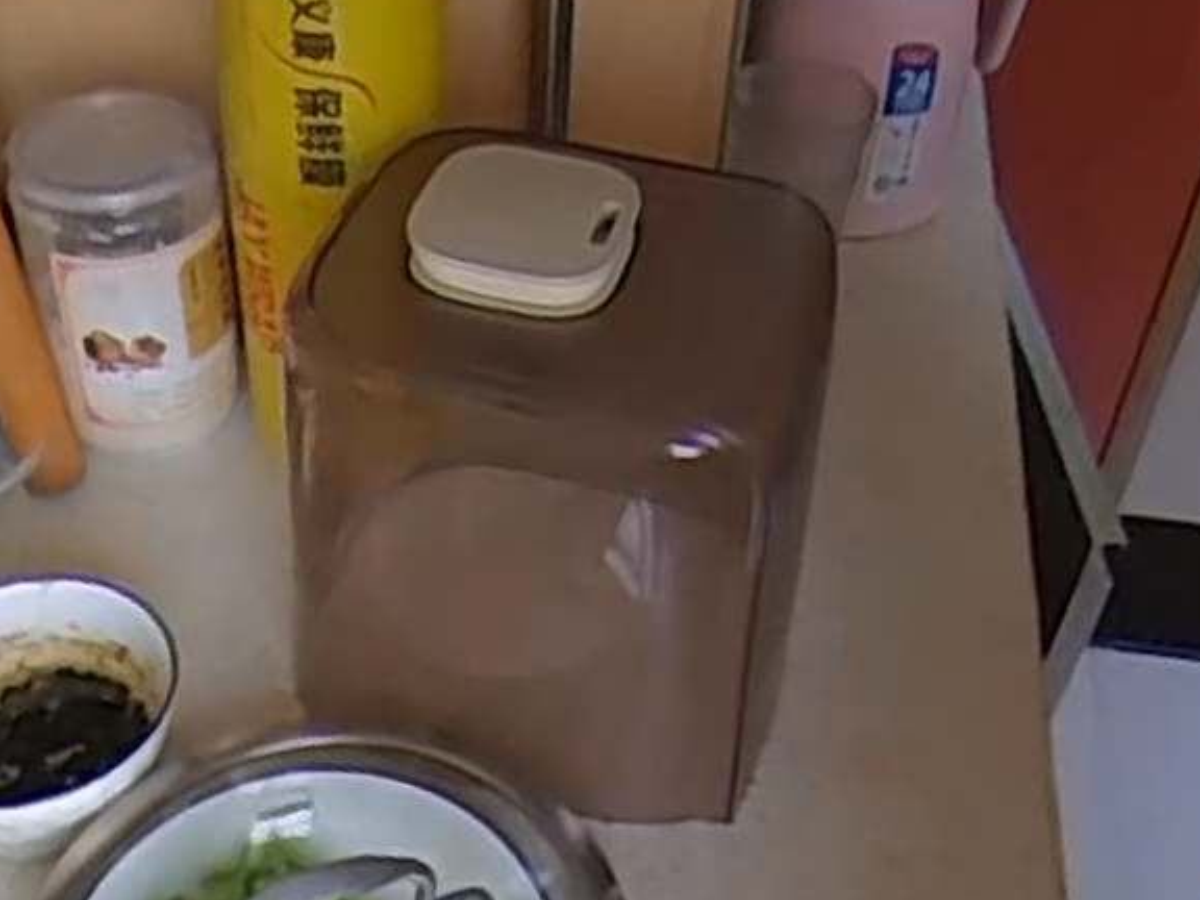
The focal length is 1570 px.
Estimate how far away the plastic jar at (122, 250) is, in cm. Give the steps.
Edge pixels: (99, 89), (152, 454)
Actual size ≈ 17.2 cm
Apparent size = √((152 - 99)² + (454 - 89)²) = 369 px
Distance from the camera = focal length · actual size / apparent size = 1570 · 17.2 / 369 = 73.2 cm
